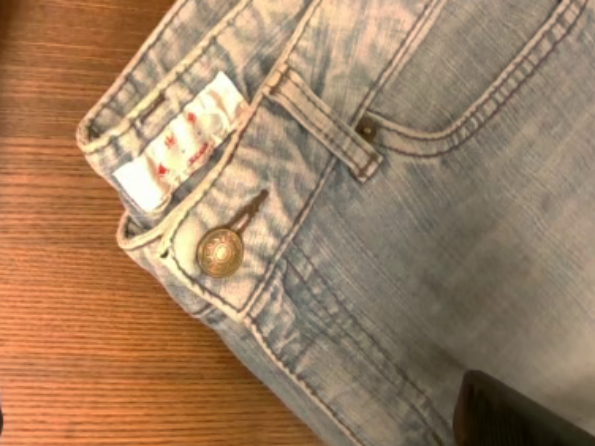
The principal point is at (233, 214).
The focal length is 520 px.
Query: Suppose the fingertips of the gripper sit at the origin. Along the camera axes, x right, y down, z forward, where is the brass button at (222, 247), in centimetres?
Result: (-0.3, -2.2, 8.7)
